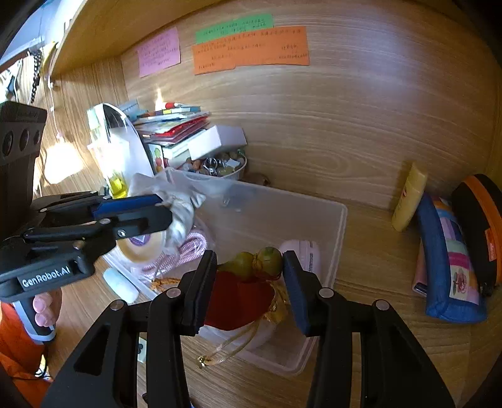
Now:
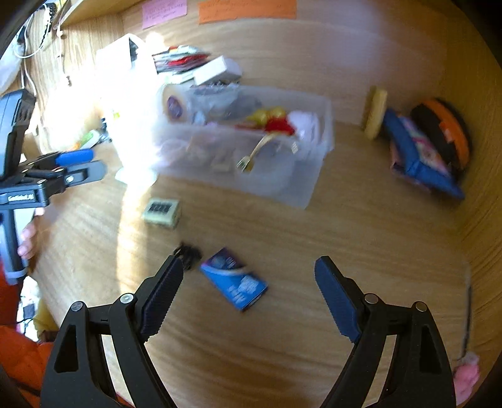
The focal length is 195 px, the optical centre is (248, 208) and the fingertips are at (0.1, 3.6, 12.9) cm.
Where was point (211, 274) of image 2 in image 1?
out of view
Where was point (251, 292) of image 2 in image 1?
out of view
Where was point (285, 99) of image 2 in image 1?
[289, 201]
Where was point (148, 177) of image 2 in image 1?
[131, 292]
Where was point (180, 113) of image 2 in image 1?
[145, 242]
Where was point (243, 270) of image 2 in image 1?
out of view
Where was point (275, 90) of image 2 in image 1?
[275, 190]
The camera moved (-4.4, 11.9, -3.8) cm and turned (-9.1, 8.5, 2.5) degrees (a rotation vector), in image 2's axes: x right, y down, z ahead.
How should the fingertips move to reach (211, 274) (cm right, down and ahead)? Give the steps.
Match in image 1: out of view, so can't triangulate
Depth by eye: about 13.9 cm
Right of the camera: about -2.8 cm
Down from the camera: about 4.9 cm
Offset = (right, down, depth) - fingertips = (-2.8, 4.9, 13.9) - (0.1, 3.6, 12.9) = (-2.9, 1.3, 1.0) cm
If I closed now, would that point be between the fingertips? maybe
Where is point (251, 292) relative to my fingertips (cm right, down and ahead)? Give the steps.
Match in image 1: out of view, so can't triangulate
Depth by eye: about 12.9 cm
Right of the camera: about 0.2 cm
Down from the camera: about 5.9 cm
Offset = (right, down, depth) - fingertips = (0.2, 5.9, 12.9) - (0.1, 3.6, 12.9) = (0.1, 2.3, 0.0) cm
If I closed now, would that point be between the fingertips? no
